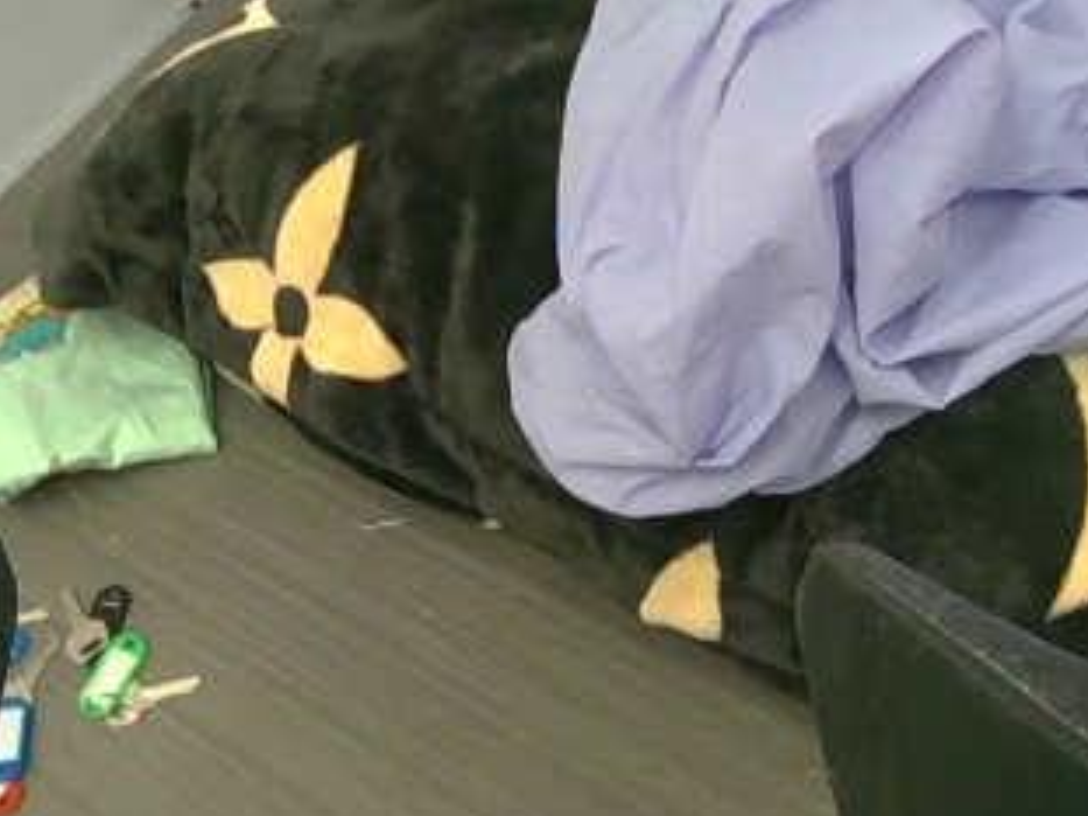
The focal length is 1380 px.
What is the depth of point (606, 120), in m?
0.49
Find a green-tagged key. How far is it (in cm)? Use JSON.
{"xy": [117, 667], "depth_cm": 73.1}
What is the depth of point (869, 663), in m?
0.13
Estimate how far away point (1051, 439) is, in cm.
45.2
